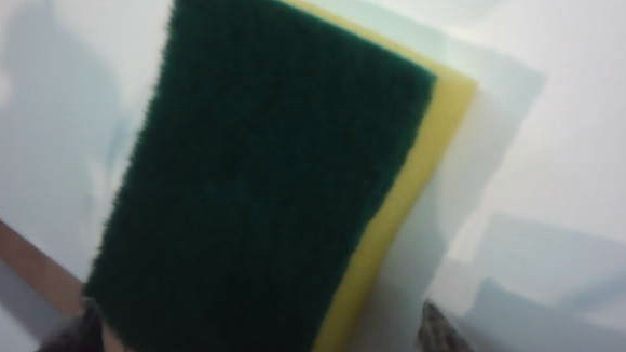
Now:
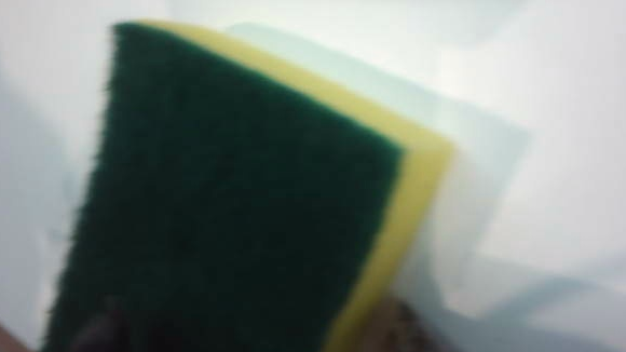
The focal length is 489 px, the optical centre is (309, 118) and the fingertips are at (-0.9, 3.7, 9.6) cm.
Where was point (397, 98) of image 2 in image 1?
[423, 44]
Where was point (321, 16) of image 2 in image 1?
out of view
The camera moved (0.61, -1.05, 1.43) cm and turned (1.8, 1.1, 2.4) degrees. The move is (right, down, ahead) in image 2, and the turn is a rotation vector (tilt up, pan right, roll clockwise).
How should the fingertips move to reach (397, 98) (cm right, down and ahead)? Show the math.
In image 1: (423, 44)
Lens distortion: small
With the camera's turn undone = (423, 44) rotated by (-1.8, -1.1, -2.4) degrees = (410, 55)
Shift in y = 55 - 98 = -43 px
Pixels from centre = 55 - 118 = -63 px
Depth = (focal length · move down - pixels from centre · move ahead) / shift = (489 · (-1.05) - (-63) · 1.43) / (-43) = (-513.45 - (-90.09)) / (-43) = -423.36 / (-43) = 9.8 cm
Right of the camera = (x - centre x) · depth / focal length = (397 - 309) · 9.8 / 489 = 1.8 cm
Down from the camera = (y - centre y) · depth / focal length = (98 - 118) · 9.8 / 489 = -0.4 cm
Offset = (right, down, depth) - fingertips = (1.8, -0.4, 9.8) - (-0.9, 3.7, 9.6) = (2.7, -4.1, 0.2) cm
Between the fingers? no
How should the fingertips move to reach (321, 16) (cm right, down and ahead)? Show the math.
In image 1: out of view, so can't triangulate
Depth by eye ≈ 11.0 cm
Right of the camera = (x - centre x) · depth / focal length = (321 - 309) · 11.0 / 489 = 0.3 cm
Down from the camera = (y - centre y) · depth / focal length = (16 - 118) · 11.0 / 489 = -2.3 cm
Offset = (right, down, depth) - fingertips = (0.3, -2.3, 11.0) - (-0.9, 3.7, 9.6) = (1.2, -6.0, 1.4) cm
Between the fingers? no
